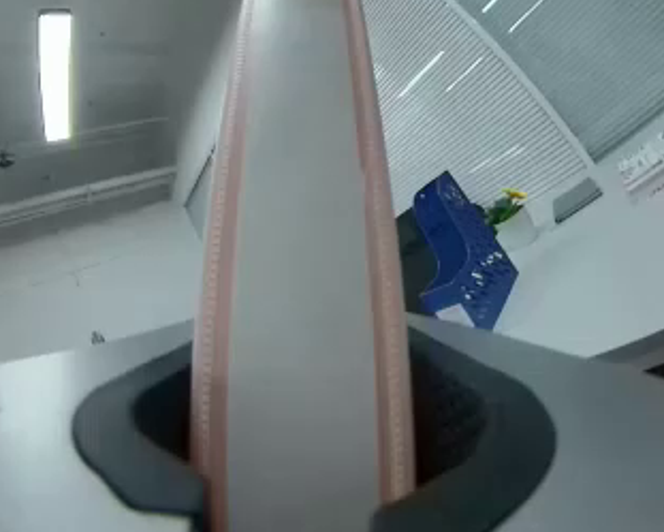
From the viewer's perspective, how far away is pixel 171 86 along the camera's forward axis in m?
2.61

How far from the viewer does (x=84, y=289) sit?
8.774 ft

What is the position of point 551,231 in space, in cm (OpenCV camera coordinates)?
(59.9, -5.8, 80.4)

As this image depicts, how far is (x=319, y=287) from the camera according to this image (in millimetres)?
80

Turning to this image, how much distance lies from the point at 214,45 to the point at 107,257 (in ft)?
7.55

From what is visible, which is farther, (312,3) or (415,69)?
(415,69)

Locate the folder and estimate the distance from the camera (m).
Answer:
(302, 251), 0.081 m

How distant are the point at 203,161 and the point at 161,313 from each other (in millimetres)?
1517

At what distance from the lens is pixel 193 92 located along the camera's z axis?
93.80 inches

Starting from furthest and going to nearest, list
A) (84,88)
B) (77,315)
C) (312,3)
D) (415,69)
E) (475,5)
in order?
(77,315)
(84,88)
(415,69)
(475,5)
(312,3)

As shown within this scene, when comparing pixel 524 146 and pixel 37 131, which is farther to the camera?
pixel 37 131

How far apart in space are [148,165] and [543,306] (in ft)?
13.01

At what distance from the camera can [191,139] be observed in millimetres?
2705

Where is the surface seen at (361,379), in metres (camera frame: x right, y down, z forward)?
(0.007, 0.026, 0.078)

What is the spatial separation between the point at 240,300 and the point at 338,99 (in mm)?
63

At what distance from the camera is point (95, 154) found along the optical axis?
2.68m

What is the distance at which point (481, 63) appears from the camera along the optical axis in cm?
102.4

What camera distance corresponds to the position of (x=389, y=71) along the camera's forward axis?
127.7 centimetres
